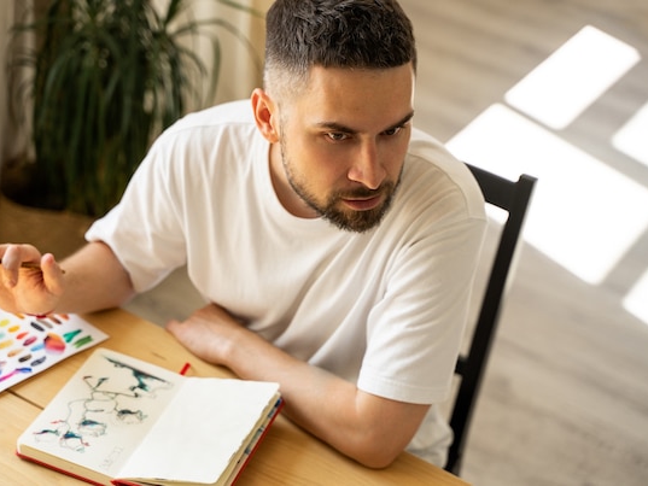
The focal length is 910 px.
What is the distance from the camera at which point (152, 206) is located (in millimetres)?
1514

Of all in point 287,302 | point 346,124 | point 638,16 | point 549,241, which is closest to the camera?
point 346,124

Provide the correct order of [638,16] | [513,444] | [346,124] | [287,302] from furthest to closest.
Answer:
[638,16]
[513,444]
[287,302]
[346,124]

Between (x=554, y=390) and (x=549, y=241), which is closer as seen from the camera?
(x=554, y=390)

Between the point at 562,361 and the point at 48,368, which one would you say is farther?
the point at 562,361

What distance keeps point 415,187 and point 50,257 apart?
56cm

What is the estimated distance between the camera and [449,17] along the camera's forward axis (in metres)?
4.04

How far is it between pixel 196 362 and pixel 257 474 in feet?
0.82

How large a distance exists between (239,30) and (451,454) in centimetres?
154

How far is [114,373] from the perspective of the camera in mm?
1347

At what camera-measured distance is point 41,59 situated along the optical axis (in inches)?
94.3

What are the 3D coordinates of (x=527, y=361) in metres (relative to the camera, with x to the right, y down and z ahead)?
(0.58, 0.34, 2.60)

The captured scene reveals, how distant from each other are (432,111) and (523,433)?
1.46 meters

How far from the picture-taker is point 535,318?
2734 mm

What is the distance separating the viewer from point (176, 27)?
280 centimetres

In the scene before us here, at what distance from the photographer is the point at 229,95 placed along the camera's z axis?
9.28 ft

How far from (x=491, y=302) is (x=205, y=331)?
0.47m

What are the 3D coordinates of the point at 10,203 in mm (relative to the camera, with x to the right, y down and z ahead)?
(-874, -111, 2530)

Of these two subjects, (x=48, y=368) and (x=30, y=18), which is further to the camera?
(x=30, y=18)

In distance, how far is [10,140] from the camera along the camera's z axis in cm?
264

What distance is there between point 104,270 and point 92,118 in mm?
911

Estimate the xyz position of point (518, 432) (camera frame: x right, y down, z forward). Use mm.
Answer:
(511, 498, 2385)

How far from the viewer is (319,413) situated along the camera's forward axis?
1.32 metres
